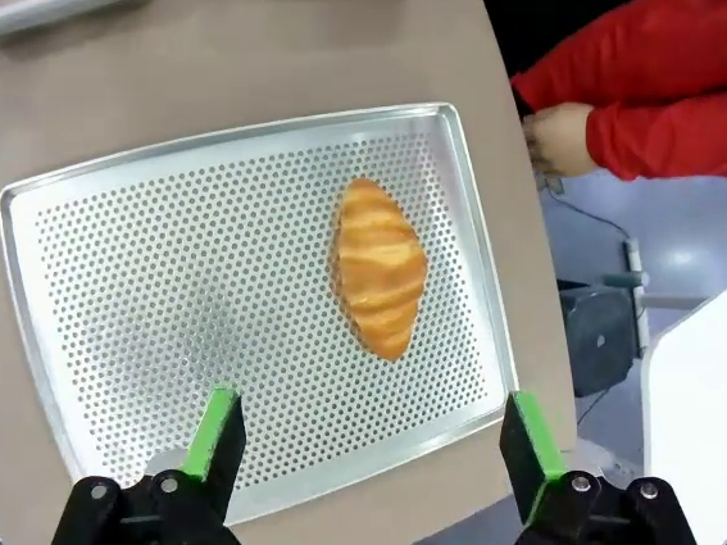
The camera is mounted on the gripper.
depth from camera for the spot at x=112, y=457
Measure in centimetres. Around 31.2 centimetres.
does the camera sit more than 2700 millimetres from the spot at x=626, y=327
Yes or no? No
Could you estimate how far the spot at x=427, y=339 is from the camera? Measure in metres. Somewhere near 0.406 metres.
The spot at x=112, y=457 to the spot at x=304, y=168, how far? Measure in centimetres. 28.3 centimetres
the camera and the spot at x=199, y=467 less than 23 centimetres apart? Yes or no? Yes
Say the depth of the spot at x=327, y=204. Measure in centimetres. Estimated at 37.7 centimetres.
